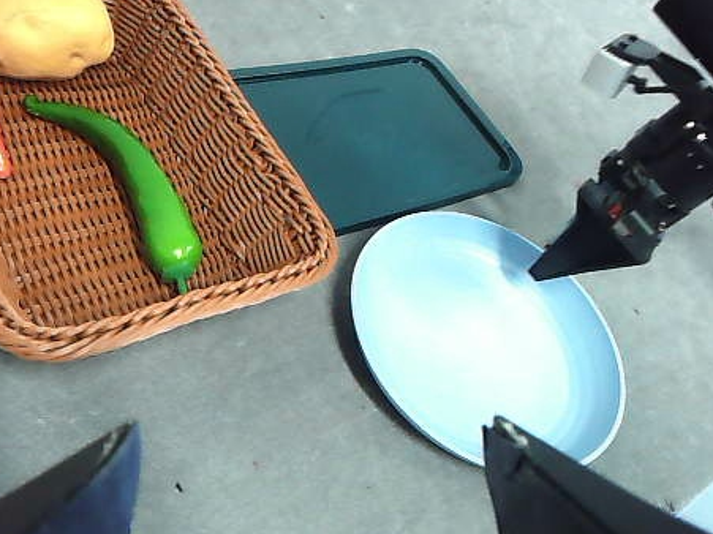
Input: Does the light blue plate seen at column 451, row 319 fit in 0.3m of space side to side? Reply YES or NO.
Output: YES
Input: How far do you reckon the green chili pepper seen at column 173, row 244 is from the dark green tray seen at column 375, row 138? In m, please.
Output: ~0.241m
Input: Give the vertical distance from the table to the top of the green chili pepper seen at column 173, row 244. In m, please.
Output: ~0.046m
